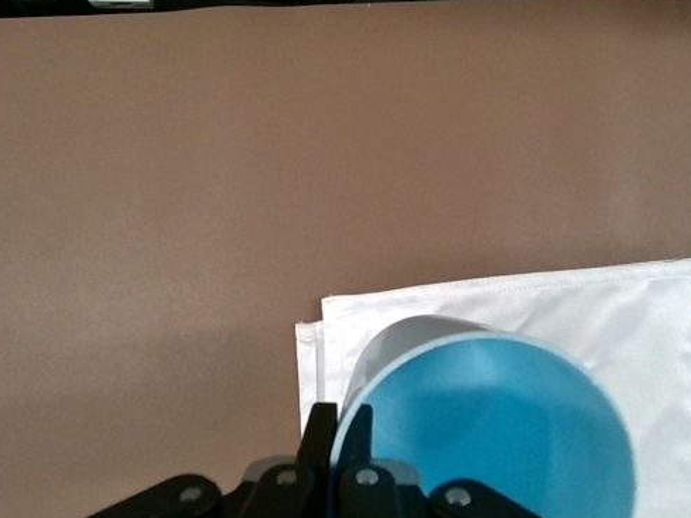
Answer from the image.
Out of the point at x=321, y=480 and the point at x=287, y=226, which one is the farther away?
The point at x=287, y=226

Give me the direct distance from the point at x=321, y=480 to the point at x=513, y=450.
Roughly 8.7 cm

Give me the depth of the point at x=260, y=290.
Roughly 34.2 cm

